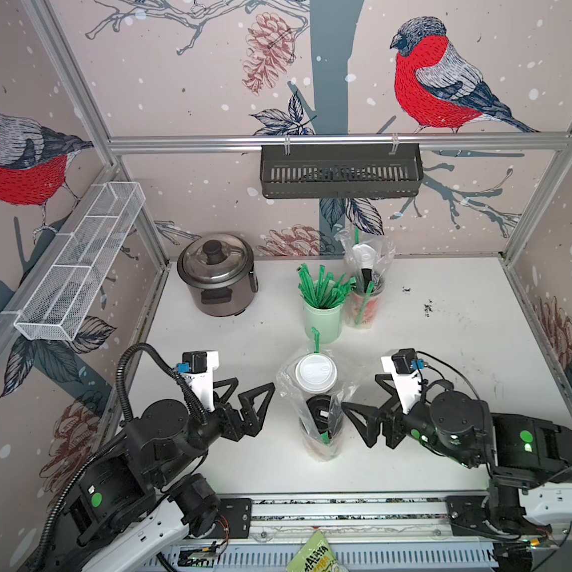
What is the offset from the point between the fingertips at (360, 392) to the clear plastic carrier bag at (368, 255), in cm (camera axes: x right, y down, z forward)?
6.3, -27.3, 35.1
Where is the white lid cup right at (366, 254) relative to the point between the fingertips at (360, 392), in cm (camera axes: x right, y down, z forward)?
5.8, -27.8, 35.5
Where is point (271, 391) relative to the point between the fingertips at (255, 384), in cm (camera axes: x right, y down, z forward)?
3.4, 0.0, -4.0
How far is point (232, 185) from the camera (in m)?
1.078
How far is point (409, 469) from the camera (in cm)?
81.1
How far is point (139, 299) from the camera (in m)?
1.160
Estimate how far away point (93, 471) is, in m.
0.461
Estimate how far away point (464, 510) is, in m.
0.751
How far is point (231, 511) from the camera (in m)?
0.754
